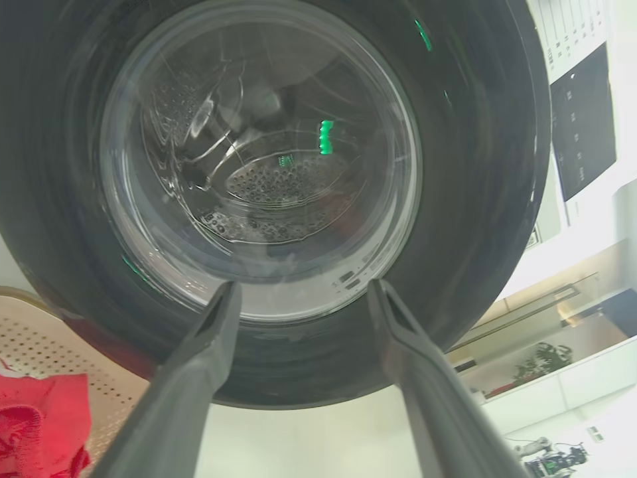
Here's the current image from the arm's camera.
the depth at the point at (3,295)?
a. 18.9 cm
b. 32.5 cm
b
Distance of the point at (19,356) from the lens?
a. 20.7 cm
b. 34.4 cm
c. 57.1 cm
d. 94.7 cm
b
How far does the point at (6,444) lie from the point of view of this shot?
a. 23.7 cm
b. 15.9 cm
a
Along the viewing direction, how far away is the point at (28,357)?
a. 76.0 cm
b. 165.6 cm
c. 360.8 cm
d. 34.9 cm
d
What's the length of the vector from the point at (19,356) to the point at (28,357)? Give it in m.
0.008 m
